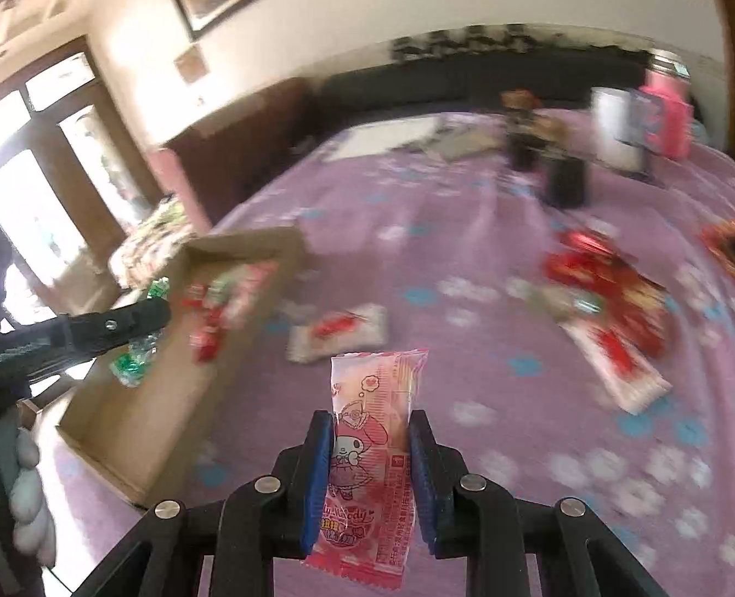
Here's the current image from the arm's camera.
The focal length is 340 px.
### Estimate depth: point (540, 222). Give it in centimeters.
~29.2 cm.

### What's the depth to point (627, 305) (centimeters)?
~18.4 cm.

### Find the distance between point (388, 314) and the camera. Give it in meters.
~0.265 m.

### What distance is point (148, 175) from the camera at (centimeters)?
~263.4 cm.

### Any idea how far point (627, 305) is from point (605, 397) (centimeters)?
~7.0 cm.

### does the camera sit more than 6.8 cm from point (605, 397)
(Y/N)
Y.

